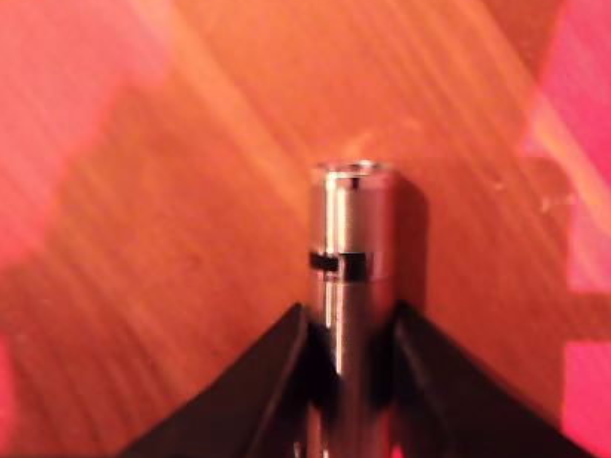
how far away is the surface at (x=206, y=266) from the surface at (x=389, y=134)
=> 1.8 in
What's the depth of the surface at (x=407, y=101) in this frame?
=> 5.2 in
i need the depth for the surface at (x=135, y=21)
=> 5.2 in
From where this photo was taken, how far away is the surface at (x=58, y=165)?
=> 5.6 in
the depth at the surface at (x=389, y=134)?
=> 5.2 in
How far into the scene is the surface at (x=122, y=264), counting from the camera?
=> 5.7 in
